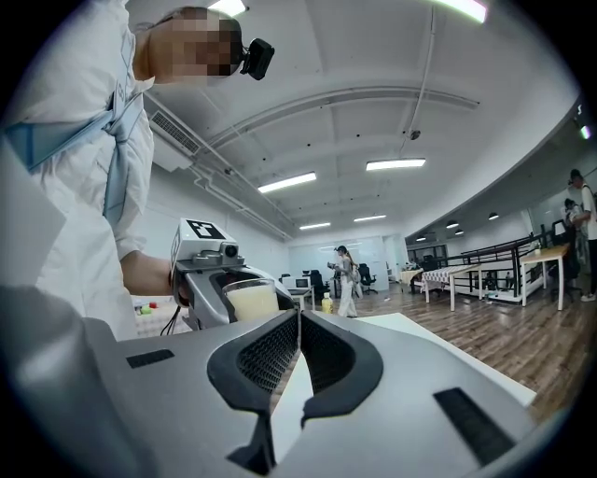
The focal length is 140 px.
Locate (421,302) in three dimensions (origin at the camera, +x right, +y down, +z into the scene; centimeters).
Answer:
(298.1, 160.0, 264.6)

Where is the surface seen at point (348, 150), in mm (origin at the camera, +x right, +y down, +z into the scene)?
(994, -1768, 2528)

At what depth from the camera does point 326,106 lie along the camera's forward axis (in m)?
1.542

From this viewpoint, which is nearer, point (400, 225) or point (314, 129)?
point (314, 129)

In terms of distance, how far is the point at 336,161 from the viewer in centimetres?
280.0

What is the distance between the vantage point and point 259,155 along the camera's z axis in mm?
2474

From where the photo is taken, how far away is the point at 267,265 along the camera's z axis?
4.166m

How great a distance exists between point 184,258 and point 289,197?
4.026 m

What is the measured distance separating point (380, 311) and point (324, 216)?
12.612ft

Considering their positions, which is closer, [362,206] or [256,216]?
[256,216]

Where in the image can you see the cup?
[251,300]

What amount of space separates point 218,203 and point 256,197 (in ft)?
3.504

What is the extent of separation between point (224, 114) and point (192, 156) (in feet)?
2.465

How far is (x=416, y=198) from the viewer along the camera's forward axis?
3927 mm

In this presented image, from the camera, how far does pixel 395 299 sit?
341.8cm

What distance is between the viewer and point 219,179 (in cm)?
249.4

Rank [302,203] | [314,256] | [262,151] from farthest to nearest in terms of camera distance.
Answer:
[314,256] → [302,203] → [262,151]

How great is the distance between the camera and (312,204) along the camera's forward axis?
179.58 inches
